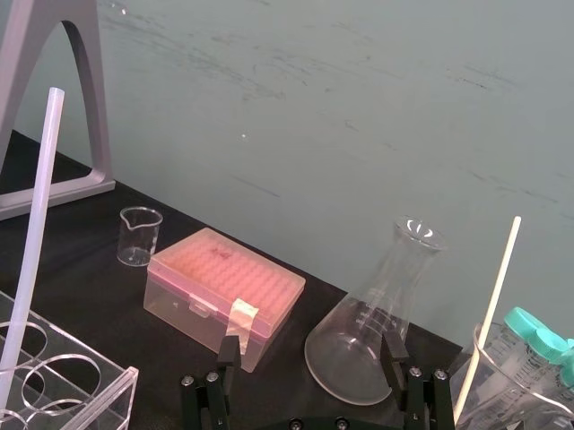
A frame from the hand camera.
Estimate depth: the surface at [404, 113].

The camera is 59.4 centimetres from the surface at [404, 113].

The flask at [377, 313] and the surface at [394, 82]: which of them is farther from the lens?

The more distant is the surface at [394, 82].

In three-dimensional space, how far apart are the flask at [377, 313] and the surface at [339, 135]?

The distance is about 43.5 centimetres.

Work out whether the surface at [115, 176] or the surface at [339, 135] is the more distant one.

That would be the surface at [115, 176].

